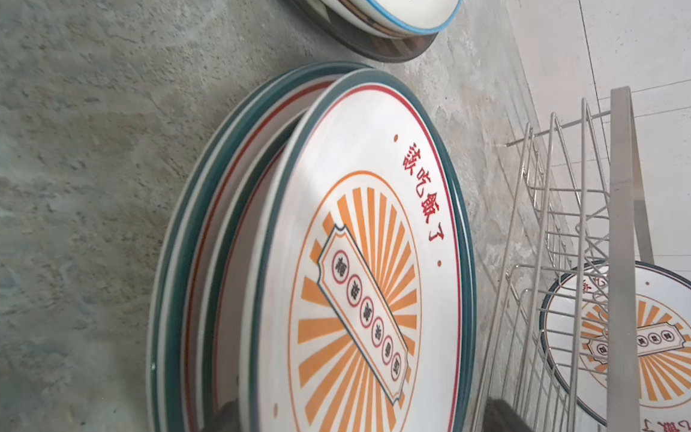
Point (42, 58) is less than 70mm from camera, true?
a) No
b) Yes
a) No
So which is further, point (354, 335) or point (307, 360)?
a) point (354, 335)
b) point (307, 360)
a) point (354, 335)
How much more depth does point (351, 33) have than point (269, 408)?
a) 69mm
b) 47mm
a) 69mm
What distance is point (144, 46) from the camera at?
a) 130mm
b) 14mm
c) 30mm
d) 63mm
a) 130mm
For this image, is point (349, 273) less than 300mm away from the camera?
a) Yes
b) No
a) Yes
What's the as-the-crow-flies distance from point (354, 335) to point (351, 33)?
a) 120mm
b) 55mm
a) 120mm
